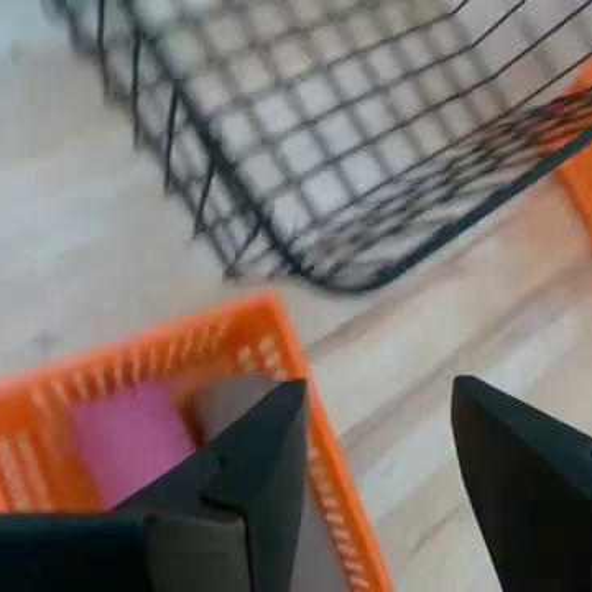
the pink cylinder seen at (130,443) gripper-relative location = 9 cm left, then 6 cm down, then 8 cm forward
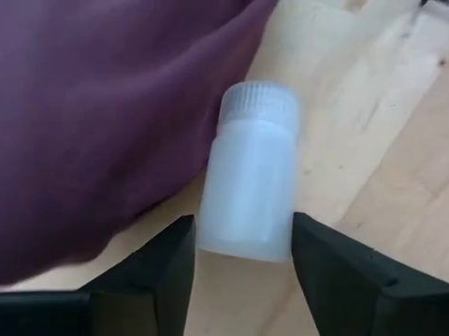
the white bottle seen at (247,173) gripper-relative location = 0 cm right, then 2 cm up, then 0 cm forward
